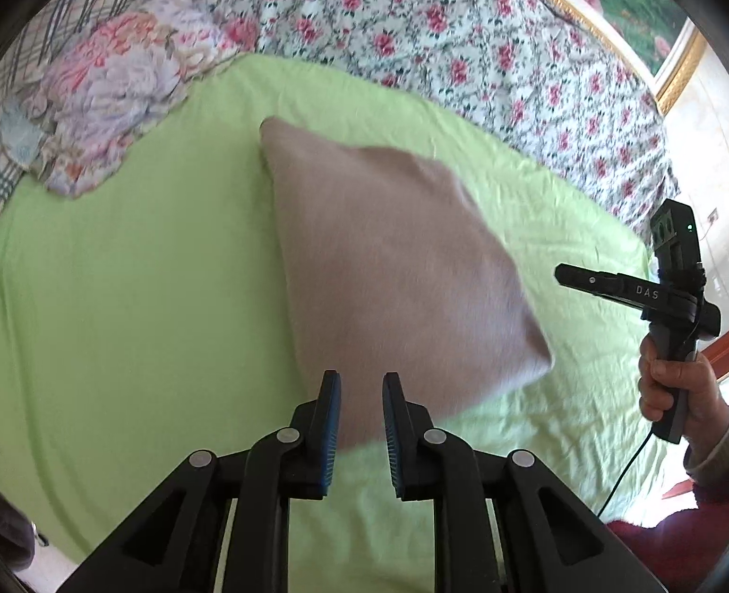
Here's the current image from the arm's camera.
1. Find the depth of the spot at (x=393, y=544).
160 mm
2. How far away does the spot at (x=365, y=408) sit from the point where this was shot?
172 mm
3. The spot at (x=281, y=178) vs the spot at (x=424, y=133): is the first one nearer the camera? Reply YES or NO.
YES
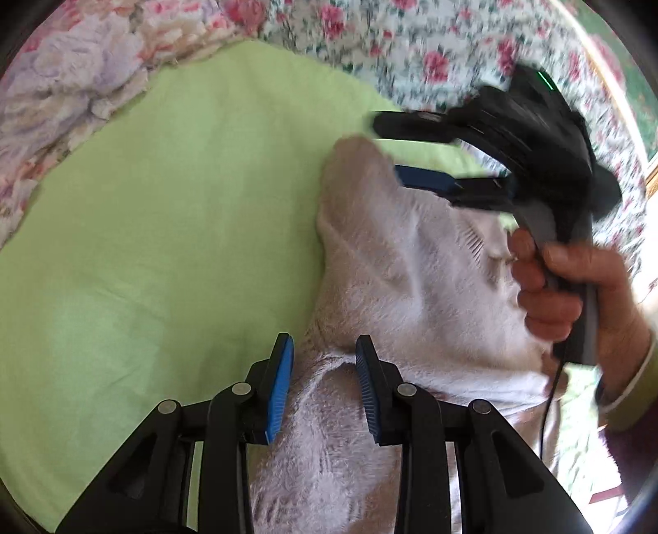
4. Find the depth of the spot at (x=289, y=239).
180 mm
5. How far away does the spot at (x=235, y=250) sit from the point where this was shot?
161 mm
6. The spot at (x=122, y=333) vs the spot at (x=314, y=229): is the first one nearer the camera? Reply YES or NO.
YES
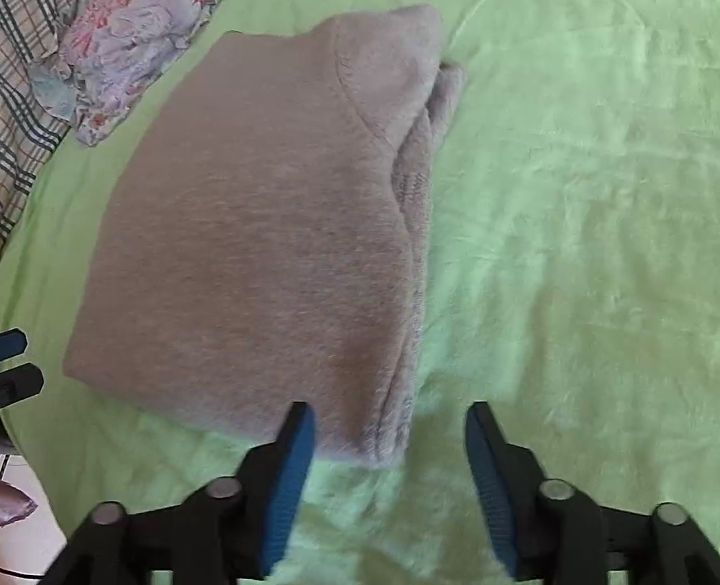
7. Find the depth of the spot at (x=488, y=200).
201 mm
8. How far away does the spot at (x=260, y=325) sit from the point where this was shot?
170 mm
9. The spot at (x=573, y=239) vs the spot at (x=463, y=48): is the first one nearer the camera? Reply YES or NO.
YES
